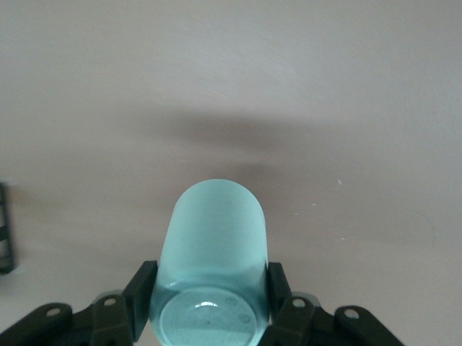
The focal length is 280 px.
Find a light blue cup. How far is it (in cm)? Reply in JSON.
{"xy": [209, 300], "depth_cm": 11.8}
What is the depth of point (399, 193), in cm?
35.0
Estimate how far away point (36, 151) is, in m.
0.35
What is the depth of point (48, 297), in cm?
40.7
